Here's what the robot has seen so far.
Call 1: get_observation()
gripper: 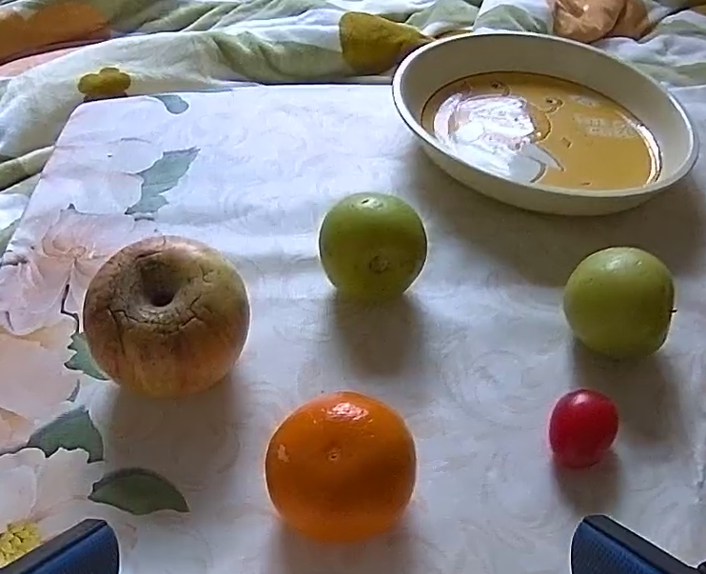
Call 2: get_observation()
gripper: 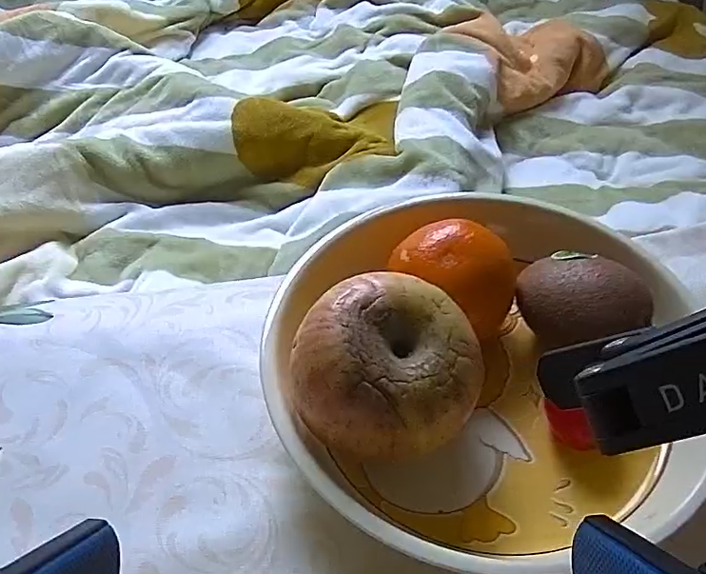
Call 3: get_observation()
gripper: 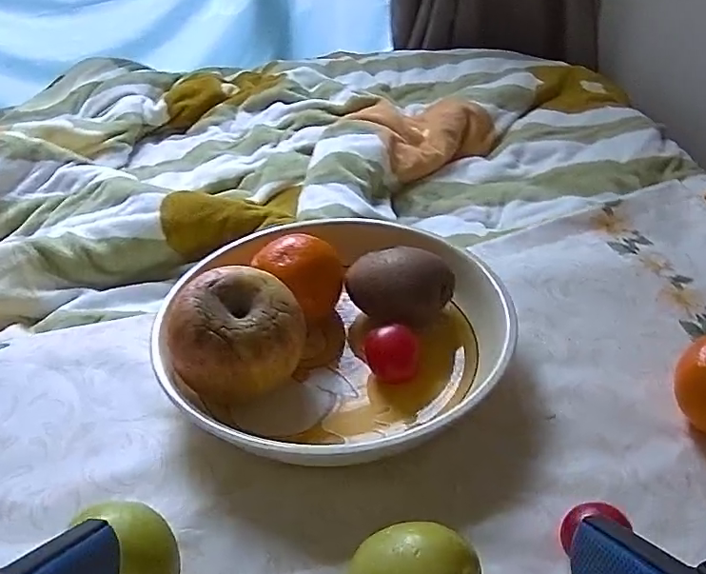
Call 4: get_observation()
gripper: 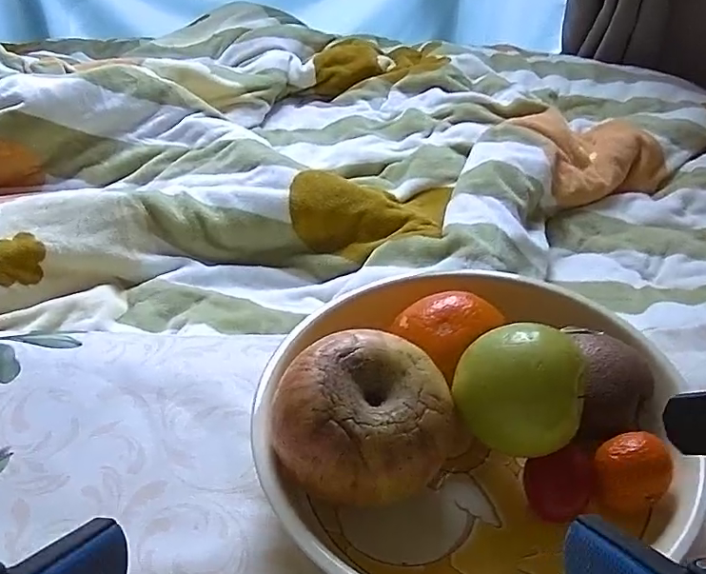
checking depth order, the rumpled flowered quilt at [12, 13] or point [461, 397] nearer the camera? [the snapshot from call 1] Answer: point [461, 397]
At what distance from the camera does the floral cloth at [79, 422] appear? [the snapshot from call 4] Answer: 31.8 cm
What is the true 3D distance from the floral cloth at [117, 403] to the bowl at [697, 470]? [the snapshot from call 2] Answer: 24.0 cm
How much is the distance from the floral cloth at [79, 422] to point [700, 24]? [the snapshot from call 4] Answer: 136.6 cm
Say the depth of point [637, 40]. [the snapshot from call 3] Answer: 125.4 cm
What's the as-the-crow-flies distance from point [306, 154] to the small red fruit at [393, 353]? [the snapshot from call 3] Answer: 66.2 cm
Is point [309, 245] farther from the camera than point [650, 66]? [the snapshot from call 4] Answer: no
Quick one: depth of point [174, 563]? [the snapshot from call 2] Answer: 24.3 cm
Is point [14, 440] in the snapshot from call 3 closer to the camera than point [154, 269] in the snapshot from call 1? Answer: no
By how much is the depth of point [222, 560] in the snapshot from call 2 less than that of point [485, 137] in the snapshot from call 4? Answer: 59.2 cm
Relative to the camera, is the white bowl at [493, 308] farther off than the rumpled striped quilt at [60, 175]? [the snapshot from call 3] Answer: no
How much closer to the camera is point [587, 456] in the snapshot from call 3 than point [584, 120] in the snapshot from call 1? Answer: 12.6 cm
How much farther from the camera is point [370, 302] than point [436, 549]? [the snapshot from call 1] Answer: 8.1 cm
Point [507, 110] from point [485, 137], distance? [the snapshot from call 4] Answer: 13.8 cm
